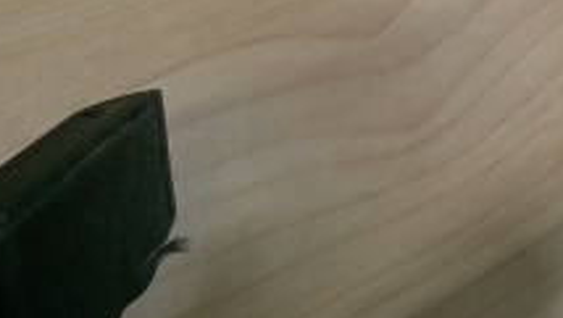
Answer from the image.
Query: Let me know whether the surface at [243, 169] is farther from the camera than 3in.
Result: yep
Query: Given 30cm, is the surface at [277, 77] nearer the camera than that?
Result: yep
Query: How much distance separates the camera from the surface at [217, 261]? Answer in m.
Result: Around 0.121m.
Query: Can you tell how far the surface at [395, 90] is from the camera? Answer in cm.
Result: Depth: 12.9cm.
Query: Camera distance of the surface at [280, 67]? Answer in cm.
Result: Maybe 13.4cm.
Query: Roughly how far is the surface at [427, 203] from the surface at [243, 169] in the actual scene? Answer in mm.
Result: I get 40mm.
